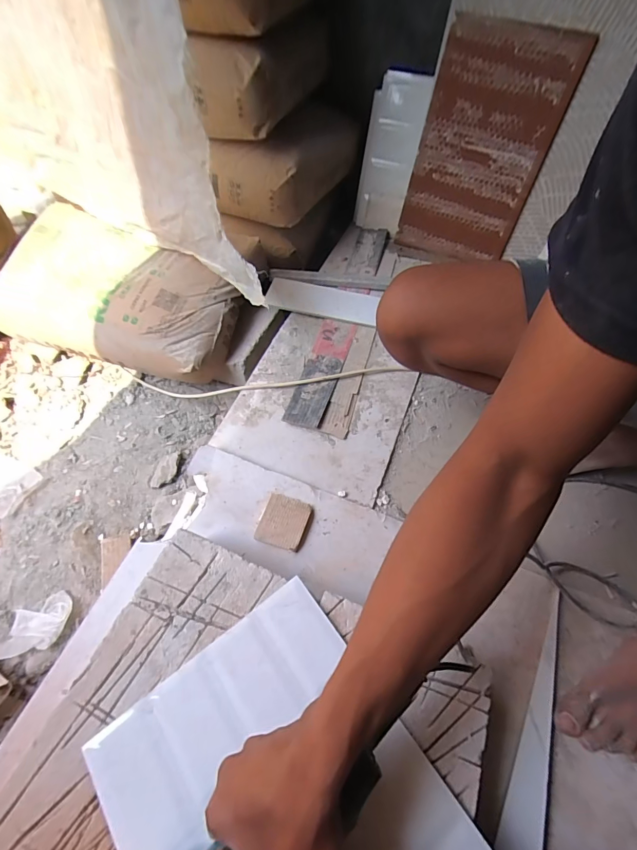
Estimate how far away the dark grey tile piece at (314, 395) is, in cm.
70.1
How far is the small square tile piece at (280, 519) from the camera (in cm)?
55.8
